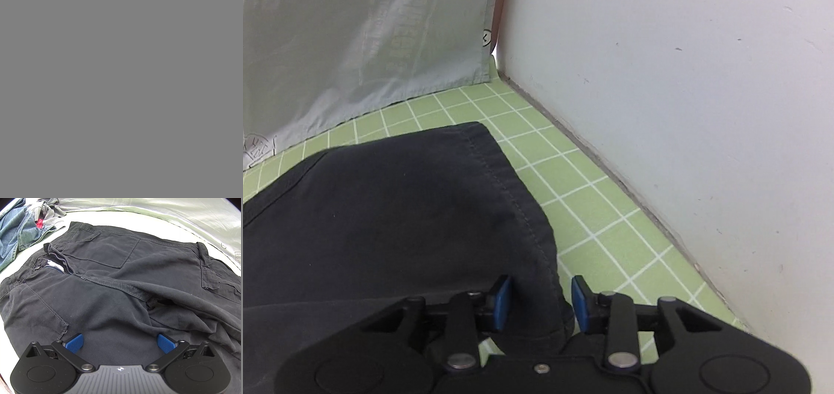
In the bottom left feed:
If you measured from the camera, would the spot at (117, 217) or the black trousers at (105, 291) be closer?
the black trousers at (105, 291)
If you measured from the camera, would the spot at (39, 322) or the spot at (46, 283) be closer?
the spot at (39, 322)
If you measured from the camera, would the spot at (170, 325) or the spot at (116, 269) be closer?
the spot at (170, 325)
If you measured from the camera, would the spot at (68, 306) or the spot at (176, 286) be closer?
the spot at (68, 306)
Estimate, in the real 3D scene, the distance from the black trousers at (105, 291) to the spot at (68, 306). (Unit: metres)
0.052m
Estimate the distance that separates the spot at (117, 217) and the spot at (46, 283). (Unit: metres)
0.351m
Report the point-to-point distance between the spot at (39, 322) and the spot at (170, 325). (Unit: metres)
0.179m
